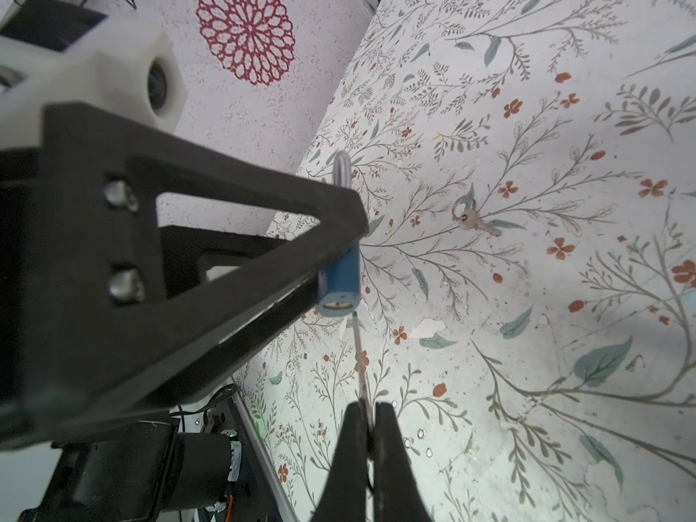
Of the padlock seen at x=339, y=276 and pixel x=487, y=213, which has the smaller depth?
The padlock seen at x=339, y=276
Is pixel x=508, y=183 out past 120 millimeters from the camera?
Yes
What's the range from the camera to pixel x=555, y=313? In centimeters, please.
Roughly 16.6 centimeters
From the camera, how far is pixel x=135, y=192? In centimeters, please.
Roughly 7.6 centimeters
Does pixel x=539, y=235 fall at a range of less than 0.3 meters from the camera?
Yes
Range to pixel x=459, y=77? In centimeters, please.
Roughly 31.1 centimeters
